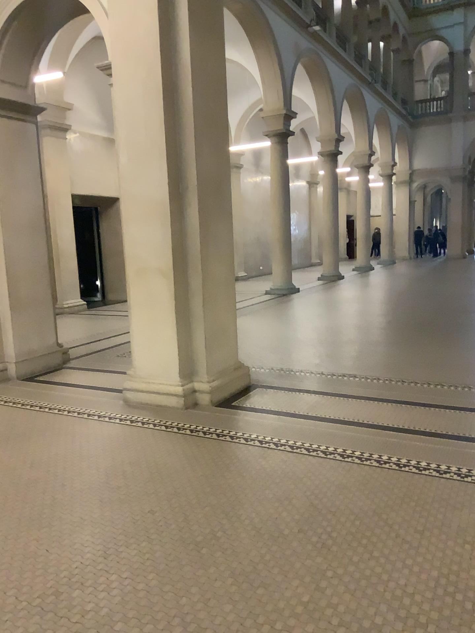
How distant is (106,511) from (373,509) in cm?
150

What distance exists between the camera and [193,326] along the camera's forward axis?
16.1 feet

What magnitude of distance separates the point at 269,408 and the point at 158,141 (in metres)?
2.59

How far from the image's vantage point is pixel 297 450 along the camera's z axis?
3.75m

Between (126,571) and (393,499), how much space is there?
1516mm

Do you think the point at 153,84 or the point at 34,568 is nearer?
the point at 34,568

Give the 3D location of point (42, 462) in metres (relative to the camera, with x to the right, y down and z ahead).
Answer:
(-1.37, 1.08, 3.70)

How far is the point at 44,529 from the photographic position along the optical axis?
2.83 meters

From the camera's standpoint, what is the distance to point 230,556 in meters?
2.53

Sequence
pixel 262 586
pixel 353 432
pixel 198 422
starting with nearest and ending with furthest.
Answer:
pixel 262 586 → pixel 353 432 → pixel 198 422

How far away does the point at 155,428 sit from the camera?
430cm

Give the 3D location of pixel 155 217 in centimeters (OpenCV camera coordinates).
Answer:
(-73, -84, 478)

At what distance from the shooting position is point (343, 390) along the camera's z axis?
486 cm

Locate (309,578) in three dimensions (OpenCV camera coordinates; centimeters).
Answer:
(33, 121, 235)

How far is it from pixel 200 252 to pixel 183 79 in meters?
1.55

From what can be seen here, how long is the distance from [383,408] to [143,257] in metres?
2.53

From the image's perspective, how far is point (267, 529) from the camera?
274 centimetres

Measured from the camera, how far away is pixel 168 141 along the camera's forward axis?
475 cm

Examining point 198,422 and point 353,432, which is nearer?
point 353,432

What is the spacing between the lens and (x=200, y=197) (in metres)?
4.88

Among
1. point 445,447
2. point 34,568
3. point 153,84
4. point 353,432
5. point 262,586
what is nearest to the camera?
point 262,586

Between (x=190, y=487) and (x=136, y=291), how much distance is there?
7.39ft

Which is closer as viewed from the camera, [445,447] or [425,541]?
[425,541]
